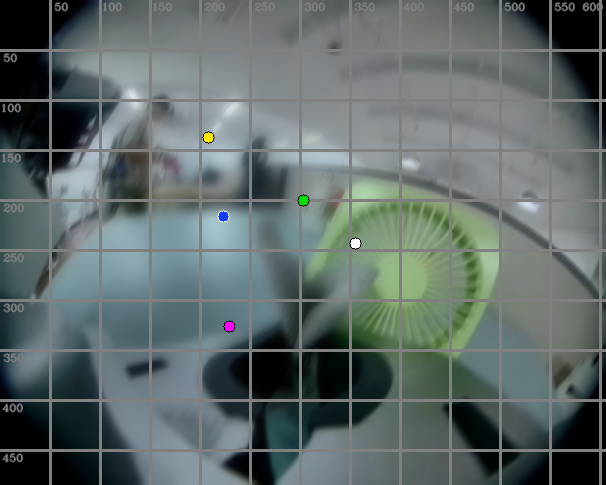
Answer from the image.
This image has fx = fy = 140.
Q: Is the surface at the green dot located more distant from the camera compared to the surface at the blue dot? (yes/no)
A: yes
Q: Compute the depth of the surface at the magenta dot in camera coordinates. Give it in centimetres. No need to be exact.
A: 12cm or so.
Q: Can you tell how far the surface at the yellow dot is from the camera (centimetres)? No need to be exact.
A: About 373cm.
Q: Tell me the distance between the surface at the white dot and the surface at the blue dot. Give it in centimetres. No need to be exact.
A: Close to 49cm.
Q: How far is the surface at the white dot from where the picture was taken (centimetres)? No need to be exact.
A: Maybe 12cm.
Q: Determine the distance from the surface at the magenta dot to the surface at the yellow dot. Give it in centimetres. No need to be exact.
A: Around 620cm.
